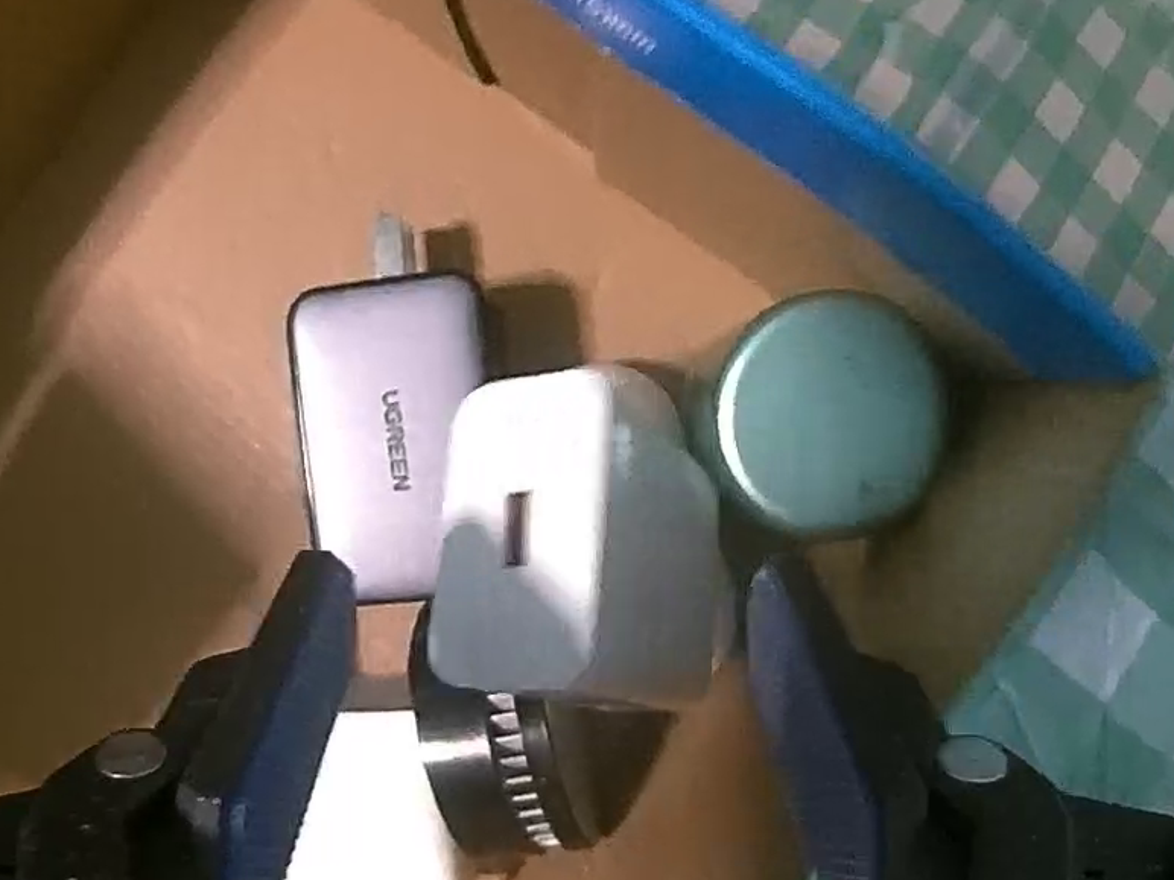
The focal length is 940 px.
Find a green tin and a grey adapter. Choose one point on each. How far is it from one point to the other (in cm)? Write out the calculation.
Green tin: at (826, 417), depth ≈ 15.6 cm
Grey adapter: at (377, 424), depth ≈ 18.7 cm
Offset across the image ≈ 8.2 cm
Depth offset = 18.7 - 15.6 = 3.1 cm
Total distance = sqrt(offset across the image^2 + depth offset^2) = sqrt(8.2^2 + 3.1^2) = 8.8 cm
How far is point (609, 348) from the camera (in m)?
0.224
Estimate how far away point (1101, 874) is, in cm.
6.6
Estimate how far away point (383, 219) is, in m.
0.208
